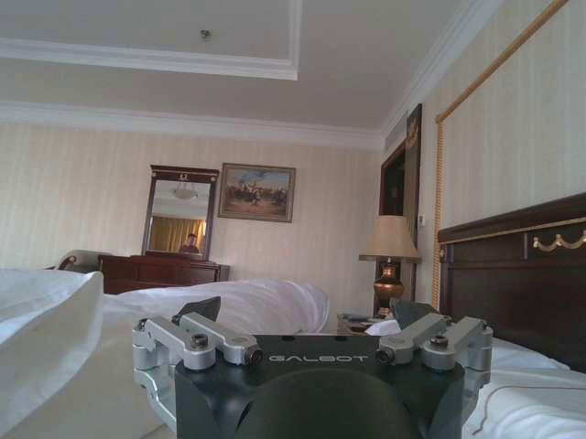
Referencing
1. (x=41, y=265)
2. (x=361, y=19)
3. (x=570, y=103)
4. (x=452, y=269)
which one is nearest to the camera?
(x=570, y=103)

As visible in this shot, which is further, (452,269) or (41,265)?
(41,265)

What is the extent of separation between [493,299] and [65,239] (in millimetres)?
3876

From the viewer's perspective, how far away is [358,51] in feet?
8.34

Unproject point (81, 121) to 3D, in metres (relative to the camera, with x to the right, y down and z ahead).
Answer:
(-2.260, -1.097, 3.876)

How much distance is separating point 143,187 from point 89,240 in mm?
778

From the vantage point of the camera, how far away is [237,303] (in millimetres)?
1191

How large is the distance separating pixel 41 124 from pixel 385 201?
3.76 metres

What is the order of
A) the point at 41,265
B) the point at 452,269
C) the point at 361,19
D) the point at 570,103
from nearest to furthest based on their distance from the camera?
the point at 570,103 < the point at 452,269 < the point at 361,19 < the point at 41,265

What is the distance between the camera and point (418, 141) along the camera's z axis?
2.68m

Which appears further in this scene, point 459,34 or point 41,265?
point 41,265

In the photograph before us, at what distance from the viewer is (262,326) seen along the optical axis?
120.8cm

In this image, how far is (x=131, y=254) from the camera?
12.094 feet

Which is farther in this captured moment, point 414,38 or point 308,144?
point 308,144

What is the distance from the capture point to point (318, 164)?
382.1 centimetres

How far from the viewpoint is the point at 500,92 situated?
164.8cm

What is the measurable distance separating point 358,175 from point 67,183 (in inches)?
121.81

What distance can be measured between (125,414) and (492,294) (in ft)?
4.86

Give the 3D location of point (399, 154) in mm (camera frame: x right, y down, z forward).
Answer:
(985, -602, 3183)

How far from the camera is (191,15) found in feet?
8.05

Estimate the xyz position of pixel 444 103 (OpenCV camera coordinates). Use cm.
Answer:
(99.8, -75.7, 228.7)

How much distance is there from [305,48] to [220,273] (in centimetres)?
201.1

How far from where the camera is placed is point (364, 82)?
2932 millimetres
